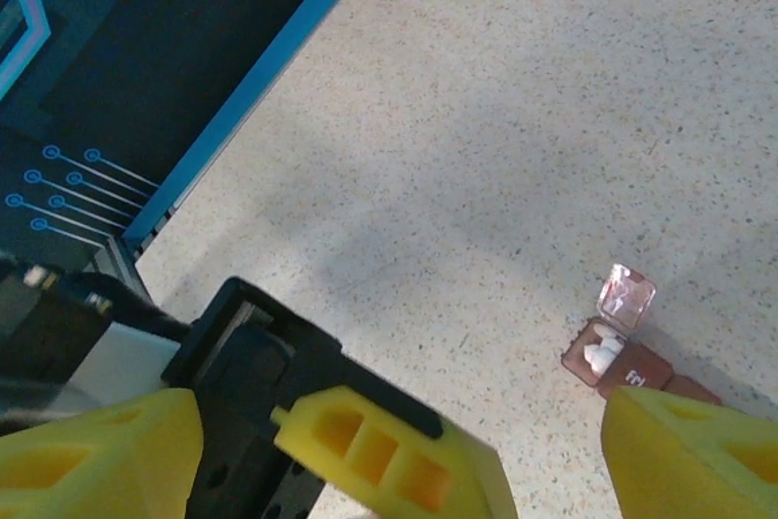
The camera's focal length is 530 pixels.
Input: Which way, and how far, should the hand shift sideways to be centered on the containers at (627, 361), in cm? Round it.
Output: right: 14
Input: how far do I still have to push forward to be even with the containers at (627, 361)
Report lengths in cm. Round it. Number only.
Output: 17
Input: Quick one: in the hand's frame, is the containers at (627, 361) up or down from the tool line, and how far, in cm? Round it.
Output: down: 14
